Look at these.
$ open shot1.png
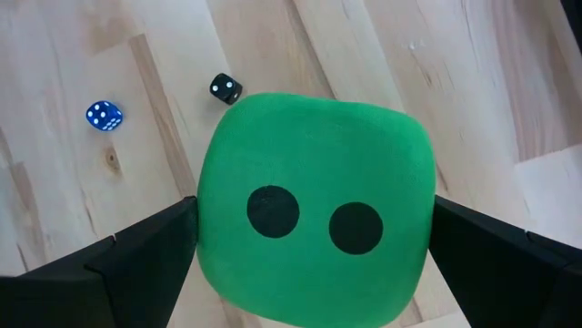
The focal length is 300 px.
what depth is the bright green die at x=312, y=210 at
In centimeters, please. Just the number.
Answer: 8.8
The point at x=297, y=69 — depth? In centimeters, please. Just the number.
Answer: 16.7
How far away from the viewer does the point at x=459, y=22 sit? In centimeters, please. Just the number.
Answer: 15.6
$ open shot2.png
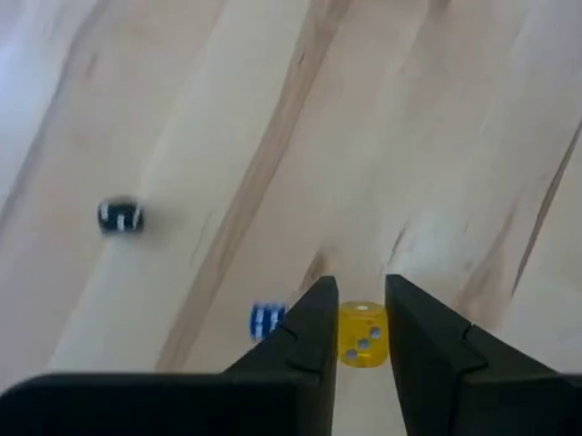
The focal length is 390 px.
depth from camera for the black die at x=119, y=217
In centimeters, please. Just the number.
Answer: 17.1
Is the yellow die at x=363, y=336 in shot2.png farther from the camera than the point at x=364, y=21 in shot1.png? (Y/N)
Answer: N
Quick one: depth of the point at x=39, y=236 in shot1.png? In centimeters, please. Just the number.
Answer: 18.8
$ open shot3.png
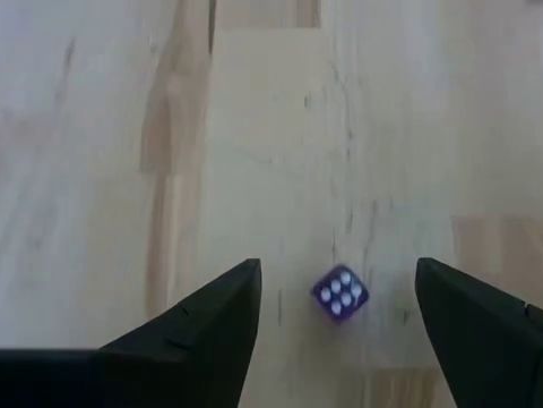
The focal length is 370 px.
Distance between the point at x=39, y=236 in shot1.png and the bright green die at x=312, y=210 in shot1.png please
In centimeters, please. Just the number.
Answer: 19.8
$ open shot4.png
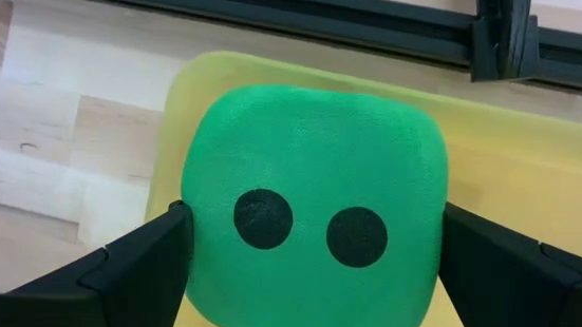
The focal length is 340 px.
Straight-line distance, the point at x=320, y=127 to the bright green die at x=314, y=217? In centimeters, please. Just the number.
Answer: 2.6
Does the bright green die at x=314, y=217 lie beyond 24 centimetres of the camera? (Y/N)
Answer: N
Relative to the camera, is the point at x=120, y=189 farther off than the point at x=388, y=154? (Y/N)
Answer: Y
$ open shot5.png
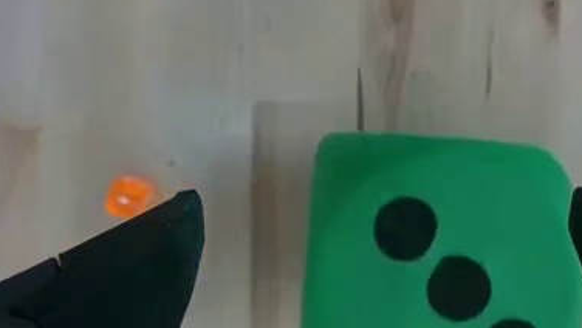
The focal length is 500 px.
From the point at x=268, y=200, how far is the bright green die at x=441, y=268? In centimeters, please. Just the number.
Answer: 9.6
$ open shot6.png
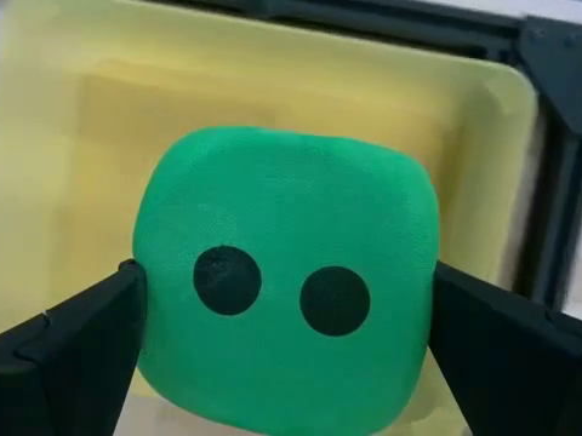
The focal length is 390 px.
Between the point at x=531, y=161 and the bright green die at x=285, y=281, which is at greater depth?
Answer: point at x=531, y=161
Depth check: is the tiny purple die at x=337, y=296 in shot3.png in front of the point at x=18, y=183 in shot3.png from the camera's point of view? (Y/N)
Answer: Y
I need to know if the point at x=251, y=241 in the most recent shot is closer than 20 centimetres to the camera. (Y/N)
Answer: Y
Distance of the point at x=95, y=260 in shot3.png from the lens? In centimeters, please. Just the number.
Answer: 12.6
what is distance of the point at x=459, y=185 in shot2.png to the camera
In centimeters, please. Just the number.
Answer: 17.1
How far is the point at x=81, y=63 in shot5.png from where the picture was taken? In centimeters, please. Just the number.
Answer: 21.7
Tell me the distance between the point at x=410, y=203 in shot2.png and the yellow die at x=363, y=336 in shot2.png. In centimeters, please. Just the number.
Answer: 8.9
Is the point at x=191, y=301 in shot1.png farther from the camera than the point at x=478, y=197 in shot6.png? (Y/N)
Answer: N
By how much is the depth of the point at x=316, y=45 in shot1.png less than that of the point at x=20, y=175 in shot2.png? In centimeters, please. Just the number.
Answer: 2.6
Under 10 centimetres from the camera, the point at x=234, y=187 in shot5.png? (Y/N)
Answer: N
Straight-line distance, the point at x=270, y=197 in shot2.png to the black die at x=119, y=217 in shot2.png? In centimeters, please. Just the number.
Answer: 6.3
